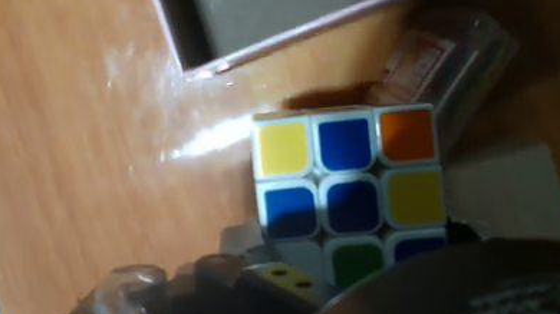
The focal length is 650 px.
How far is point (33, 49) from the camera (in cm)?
33.3
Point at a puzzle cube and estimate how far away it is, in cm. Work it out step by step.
Pixel: (349, 192)
Opposite edges: (321, 207), (381, 202)
Apparent size = sqrt((381 - 321)**2 + (207 - 202)**2) = 60 px
Actual size ~ 1.5 cm
Depth = focal length * actual size / apparent size = 650 * 1.5 / 60 = 16.2 cm
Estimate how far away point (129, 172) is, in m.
0.33
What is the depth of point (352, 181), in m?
0.17
